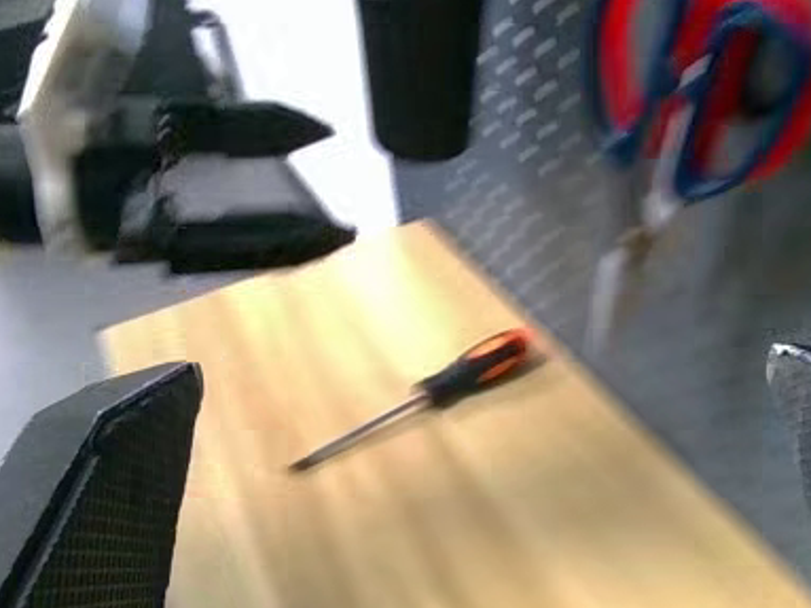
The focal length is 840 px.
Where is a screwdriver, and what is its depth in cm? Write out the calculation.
Position in the image: (492, 361)
Endpoints: (315, 449), (529, 342)
Size in the image = sqrt((529 - 315)^2 + (449 - 342)^2) = 239 px
Actual size ≈ 15.5 cm
Depth = focal length * actual size / size in the image = 840 * 15.5 / 239 = 54.5 cm
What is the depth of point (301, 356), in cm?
59.3
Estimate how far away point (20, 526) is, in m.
0.07
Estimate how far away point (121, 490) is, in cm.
7.7
